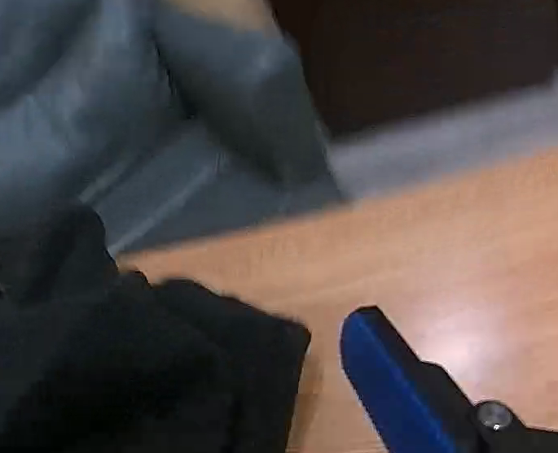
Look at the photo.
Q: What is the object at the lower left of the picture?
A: It is a piece of black fabric, seemingly a crumpled cloth or garment.
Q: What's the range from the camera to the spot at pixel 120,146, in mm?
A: 868
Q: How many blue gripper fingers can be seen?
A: There is one blue gripper finger in view.
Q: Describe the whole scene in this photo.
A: A light wooden surface stretches across the picture, with dark fabric lying on it and a blue and black gripper finger reaching in. Behind it is something grey with a soft, leathery look, next to a dark brown area and a pale grey strip. The image is somewhat blurry.
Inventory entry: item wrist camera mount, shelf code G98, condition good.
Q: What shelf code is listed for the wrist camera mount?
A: Shelf code G98
